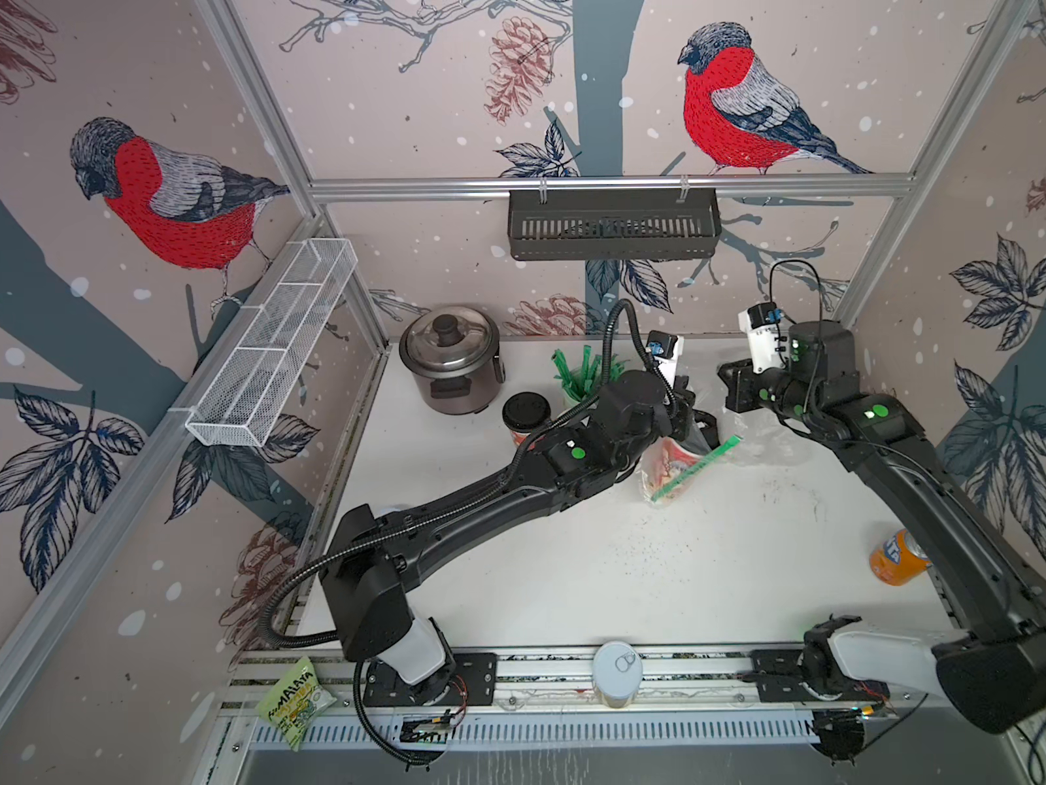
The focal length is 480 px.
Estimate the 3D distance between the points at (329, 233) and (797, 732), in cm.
123.5
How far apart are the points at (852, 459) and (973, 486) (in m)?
0.484
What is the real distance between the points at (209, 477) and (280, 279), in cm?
34.3
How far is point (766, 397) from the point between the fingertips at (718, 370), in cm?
13.0
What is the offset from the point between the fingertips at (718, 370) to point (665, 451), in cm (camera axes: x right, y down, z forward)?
-8.0, 13.1, 2.4
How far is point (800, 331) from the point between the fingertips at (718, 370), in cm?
20.3
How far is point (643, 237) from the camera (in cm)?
107.2
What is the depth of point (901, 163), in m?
0.927
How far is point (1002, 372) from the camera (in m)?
0.728
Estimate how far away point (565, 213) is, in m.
0.965
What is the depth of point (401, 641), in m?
0.477
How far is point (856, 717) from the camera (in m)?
0.709
